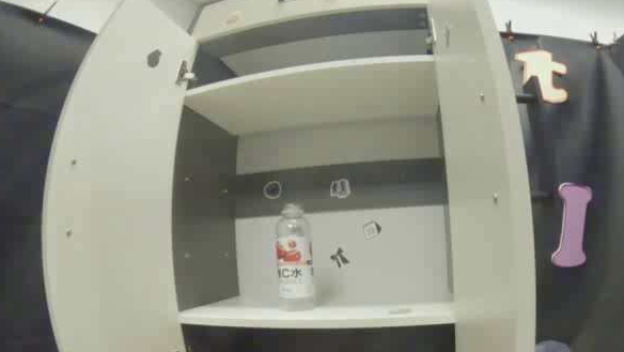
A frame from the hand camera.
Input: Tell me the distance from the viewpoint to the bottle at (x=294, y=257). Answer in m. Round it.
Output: I'd estimate 0.59 m.
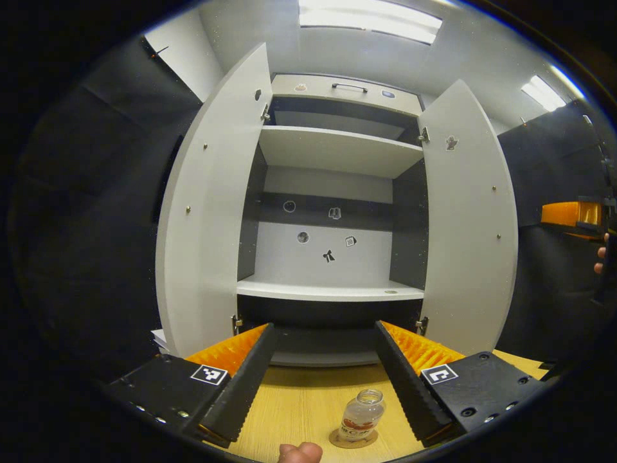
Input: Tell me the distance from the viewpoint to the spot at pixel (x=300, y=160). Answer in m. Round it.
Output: I'd estimate 0.63 m.
